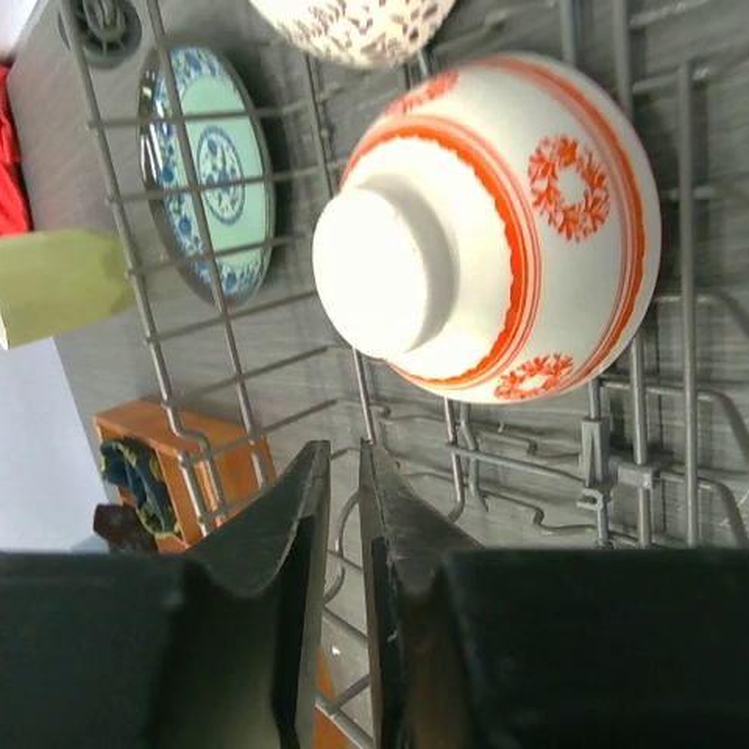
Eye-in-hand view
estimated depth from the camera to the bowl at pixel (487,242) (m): 0.153
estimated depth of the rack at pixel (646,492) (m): 0.203
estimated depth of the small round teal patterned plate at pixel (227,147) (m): 0.335
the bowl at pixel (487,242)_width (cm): 9.5
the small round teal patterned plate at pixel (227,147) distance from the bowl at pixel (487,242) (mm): 230
